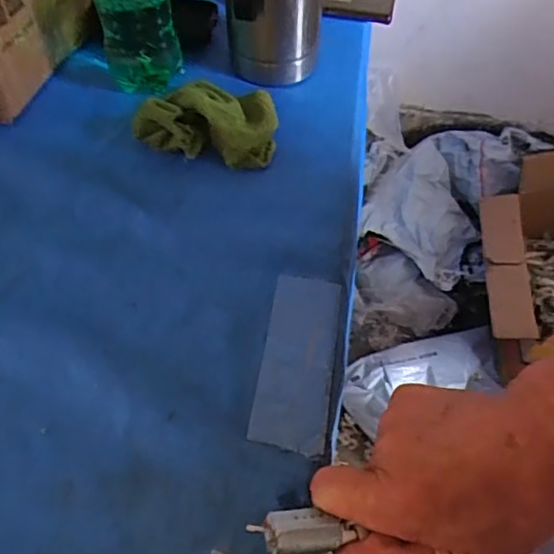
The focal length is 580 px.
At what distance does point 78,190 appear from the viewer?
1.374 ft

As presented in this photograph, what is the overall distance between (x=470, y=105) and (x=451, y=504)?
2.858 ft

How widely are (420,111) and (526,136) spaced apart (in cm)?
18.3

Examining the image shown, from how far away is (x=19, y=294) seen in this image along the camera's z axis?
0.364 meters

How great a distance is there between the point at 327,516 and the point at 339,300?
0.450ft

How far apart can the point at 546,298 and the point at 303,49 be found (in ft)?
2.293

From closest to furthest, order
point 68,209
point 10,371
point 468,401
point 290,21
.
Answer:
point 468,401, point 10,371, point 68,209, point 290,21

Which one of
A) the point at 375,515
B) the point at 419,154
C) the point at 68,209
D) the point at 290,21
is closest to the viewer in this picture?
the point at 375,515

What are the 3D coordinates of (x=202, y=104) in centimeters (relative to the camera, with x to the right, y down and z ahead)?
(-5.6, -12.9, 43.4)

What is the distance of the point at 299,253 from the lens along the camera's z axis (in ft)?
1.297

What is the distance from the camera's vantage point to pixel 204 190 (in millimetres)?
422

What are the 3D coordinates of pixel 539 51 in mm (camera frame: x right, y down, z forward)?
(402, -344, 892)

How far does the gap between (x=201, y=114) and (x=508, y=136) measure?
71.8 cm

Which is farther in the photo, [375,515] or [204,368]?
[204,368]

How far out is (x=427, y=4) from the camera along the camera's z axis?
85.3 cm

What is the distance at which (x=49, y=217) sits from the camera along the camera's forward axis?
40.6 centimetres

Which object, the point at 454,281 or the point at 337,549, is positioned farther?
the point at 454,281

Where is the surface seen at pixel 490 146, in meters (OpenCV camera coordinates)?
(0.363, -0.222, 0.992)

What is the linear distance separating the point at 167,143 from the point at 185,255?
0.099 meters

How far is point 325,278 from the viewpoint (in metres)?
0.381

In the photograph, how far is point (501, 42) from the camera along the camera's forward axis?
885 millimetres

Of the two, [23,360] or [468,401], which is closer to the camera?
[468,401]

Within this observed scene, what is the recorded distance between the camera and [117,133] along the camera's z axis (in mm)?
456
